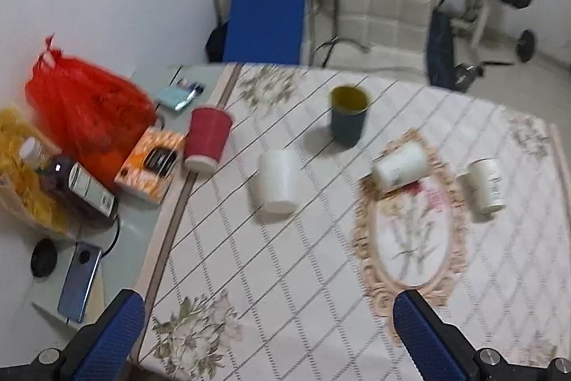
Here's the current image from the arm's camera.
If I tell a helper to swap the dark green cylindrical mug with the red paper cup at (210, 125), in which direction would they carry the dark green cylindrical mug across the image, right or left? left
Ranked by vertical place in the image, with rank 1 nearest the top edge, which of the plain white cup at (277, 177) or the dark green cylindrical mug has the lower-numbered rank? the dark green cylindrical mug
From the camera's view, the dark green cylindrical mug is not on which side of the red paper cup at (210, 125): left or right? left
